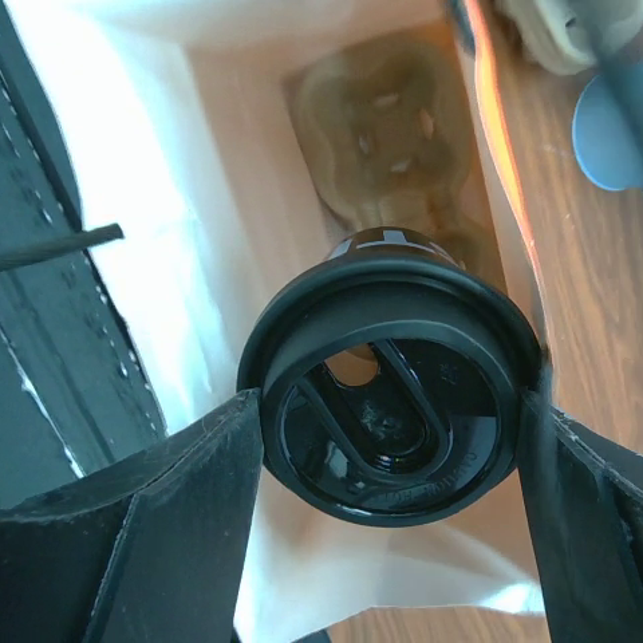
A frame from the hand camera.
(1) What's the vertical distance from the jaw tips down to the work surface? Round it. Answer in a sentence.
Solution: To bring its tips level with the work surface, the hand must descend 25 centimetres.
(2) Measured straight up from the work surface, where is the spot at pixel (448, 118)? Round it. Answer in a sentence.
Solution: Relative to the work surface, the height of the spot at pixel (448, 118) is 3 centimetres.
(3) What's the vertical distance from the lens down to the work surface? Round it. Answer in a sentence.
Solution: The camera is 38 centimetres above the work surface.
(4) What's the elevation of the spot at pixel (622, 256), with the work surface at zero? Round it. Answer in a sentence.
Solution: The spot at pixel (622, 256) is 0 centimetres above the work surface.
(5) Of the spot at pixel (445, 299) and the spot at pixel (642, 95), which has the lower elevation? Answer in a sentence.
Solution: Of the spot at pixel (445, 299) and the spot at pixel (642, 95), the spot at pixel (642, 95) is lower.
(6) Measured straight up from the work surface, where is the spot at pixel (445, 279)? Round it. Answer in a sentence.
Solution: The spot at pixel (445, 279) is 26 centimetres above the work surface.
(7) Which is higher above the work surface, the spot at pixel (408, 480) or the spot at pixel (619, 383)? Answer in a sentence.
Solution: Of the spot at pixel (408, 480) and the spot at pixel (619, 383), the spot at pixel (408, 480) is higher.
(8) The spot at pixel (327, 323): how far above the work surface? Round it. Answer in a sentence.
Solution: Measured up from the work surface, the spot at pixel (327, 323) is at 26 centimetres.
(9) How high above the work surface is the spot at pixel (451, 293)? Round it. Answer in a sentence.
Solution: Measured up from the work surface, the spot at pixel (451, 293) is at 26 centimetres.
